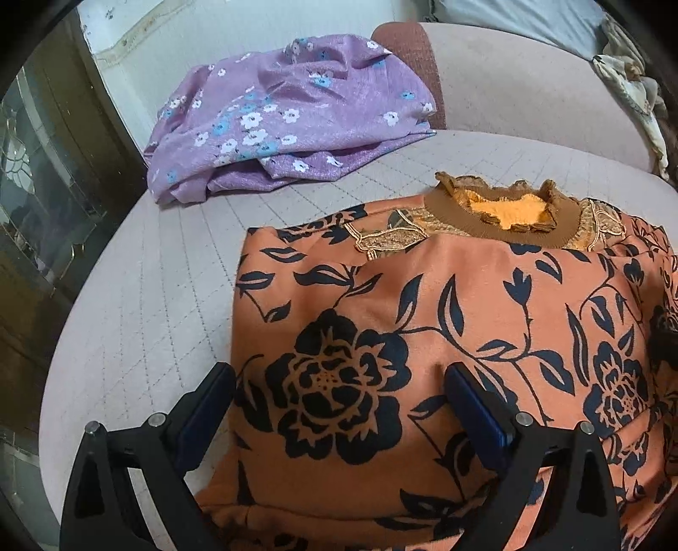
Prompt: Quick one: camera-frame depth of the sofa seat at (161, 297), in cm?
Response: 21.3 cm.

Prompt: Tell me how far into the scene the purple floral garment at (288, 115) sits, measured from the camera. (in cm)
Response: 25.0 cm.

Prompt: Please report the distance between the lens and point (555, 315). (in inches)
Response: 4.2 in.

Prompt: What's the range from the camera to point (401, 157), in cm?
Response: 27.7 cm.

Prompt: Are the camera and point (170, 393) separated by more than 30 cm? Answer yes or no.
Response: No.

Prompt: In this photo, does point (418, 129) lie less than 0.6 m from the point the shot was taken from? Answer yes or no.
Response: Yes.

